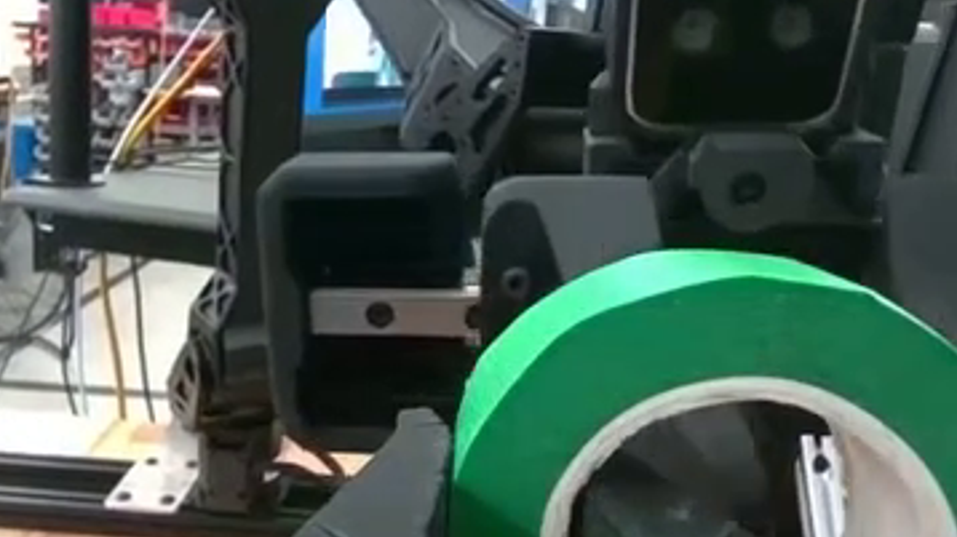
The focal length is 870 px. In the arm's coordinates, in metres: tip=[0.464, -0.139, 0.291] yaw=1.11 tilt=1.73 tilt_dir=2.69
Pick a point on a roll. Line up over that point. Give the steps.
Roll: at (733, 394)
Going straight down, the gripper lands at: (499, 455)
Gap right in the image ≈ 0.021 m
Gap up in the image ≈ -0.018 m, after correcting for the viewing angle (in raw pixels, the point is above the landing spot)
Image right, in the arm's axes = (cos(yaw), sin(yaw)) = (cos(1.11), sin(1.11)) = (0.445, 0.896)
Image up, in the arm's axes = (-sin(yaw), cos(yaw)) = (-0.896, 0.445)
Move = gap right × image right + gap up × image up = 0.021 × (0.445, 0.896) + (-0.018) × (-0.896, 0.445) = (0.025, 0.011) m
New position = tip + move = (0.464, -0.139) + (0.025, 0.011) = (0.489, -0.128) m
Length of the move = √(0.025² + 0.011²) = 0.027 m
Lined up already (within 0.02 m)? 0.027 ≥ 0.02, so no
